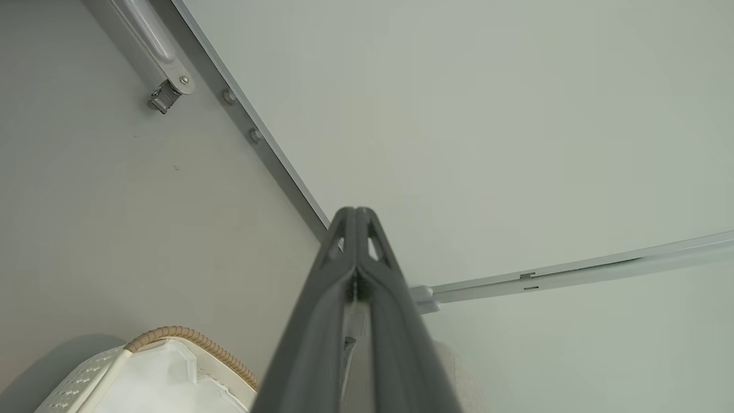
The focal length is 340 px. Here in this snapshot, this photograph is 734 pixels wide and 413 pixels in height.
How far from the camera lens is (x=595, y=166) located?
60.9 centimetres

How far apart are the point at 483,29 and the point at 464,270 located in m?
0.538

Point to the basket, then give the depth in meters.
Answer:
(72, 401), 0.255 meters

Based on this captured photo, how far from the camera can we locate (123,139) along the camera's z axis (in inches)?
18.40

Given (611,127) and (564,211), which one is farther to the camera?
(564,211)

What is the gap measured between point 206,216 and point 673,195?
0.832 metres

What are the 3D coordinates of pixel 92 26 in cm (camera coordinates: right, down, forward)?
(-41.1, -27.0, 45.9)

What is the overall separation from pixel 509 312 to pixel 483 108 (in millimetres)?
565

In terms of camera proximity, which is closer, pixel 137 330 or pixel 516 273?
pixel 137 330

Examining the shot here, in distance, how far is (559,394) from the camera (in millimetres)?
1086

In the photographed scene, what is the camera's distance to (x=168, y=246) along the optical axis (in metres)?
0.492

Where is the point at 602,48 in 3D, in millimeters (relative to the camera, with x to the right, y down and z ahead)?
(339, -227, 487)

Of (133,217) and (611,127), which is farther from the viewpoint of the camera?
(611,127)

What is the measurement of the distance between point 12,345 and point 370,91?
578 millimetres

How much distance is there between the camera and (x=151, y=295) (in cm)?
45.2

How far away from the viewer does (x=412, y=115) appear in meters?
0.603

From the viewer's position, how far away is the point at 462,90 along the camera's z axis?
1.846 feet

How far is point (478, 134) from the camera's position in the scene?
609 millimetres
